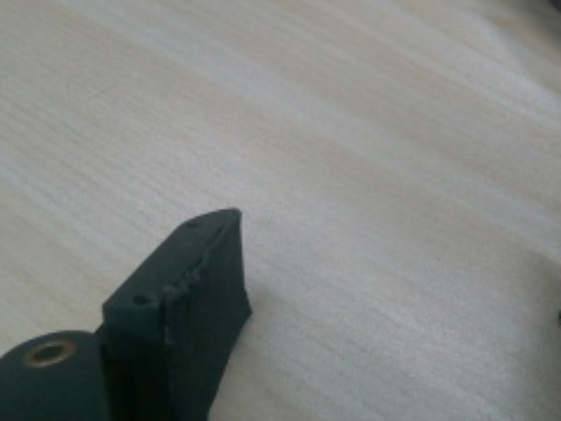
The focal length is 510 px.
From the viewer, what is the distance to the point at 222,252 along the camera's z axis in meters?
0.084

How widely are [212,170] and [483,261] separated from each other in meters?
0.069

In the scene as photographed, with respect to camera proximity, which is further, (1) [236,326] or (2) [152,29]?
(2) [152,29]

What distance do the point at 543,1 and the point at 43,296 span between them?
0.158 m

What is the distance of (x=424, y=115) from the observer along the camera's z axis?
13.0 cm

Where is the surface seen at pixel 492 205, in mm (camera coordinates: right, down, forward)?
(51, -1, 115)

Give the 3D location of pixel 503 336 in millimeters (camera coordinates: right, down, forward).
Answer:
(47, 27, 101)

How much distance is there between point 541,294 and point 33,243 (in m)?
0.117

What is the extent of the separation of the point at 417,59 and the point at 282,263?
71mm

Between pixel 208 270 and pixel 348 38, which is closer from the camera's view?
pixel 208 270

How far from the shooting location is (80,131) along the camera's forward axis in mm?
142

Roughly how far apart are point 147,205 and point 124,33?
61mm

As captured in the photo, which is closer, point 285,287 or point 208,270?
point 208,270

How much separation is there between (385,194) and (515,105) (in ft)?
0.147

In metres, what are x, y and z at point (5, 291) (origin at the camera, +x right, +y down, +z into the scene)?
(-0.060, 0.018, 0.122)

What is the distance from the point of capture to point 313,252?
11.6 cm

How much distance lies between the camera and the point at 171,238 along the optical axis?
85 millimetres

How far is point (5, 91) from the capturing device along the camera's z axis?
15.2 cm

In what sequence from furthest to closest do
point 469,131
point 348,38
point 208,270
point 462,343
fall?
point 348,38 → point 469,131 → point 462,343 → point 208,270

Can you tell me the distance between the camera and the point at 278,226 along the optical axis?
120 mm

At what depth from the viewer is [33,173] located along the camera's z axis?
137 mm

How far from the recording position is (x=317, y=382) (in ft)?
0.337

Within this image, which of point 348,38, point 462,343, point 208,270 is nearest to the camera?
point 208,270
